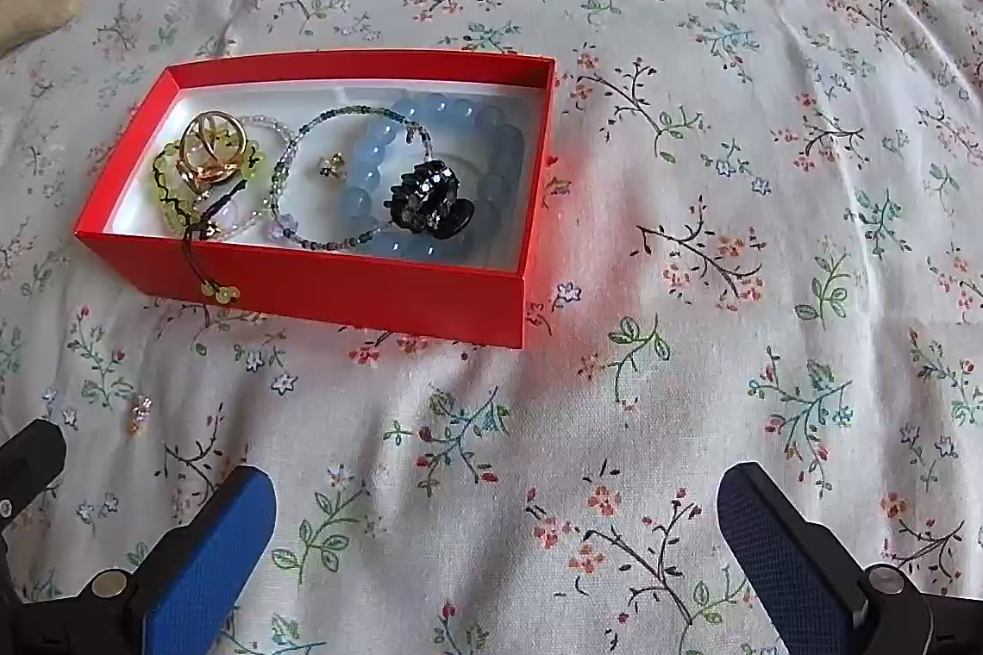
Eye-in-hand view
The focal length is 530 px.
the black hair clip at (426, 203) grip opening (cm): 2.3
distance camera to the red box at (349, 289) (cm): 16.7
